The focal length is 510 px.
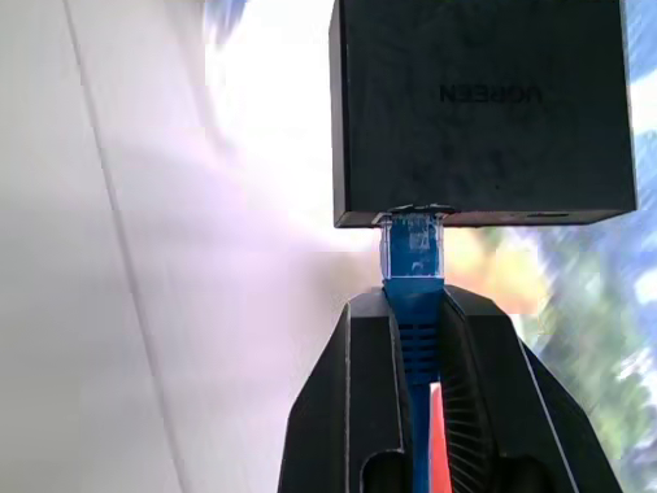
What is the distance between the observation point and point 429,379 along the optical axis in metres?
0.09

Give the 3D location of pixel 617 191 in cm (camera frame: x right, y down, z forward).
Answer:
(5.2, -1.0, 9.2)

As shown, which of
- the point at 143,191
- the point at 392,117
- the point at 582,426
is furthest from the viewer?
the point at 143,191

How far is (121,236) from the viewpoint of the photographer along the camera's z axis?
9.09 inches

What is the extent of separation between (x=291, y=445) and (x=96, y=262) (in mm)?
179

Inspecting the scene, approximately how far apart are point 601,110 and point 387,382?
65 millimetres

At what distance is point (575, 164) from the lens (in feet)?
0.30

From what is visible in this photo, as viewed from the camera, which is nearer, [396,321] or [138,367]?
[396,321]

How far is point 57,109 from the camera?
23.4 cm

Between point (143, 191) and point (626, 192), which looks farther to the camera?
point (143, 191)

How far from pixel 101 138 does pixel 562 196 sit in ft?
0.73

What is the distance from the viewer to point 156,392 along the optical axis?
0.683ft

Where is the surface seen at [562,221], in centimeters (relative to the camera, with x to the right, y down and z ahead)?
(4.5, -0.5, 9.9)

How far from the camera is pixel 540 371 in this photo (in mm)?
72

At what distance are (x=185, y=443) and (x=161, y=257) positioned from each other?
87 mm

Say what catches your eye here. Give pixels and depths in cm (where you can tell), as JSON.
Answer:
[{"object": "blue Ethernet cable", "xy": [414, 301]}, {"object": "small black box", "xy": [482, 105], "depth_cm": 9.1}]

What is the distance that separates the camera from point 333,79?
0.334 feet

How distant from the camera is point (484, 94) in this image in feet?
0.30
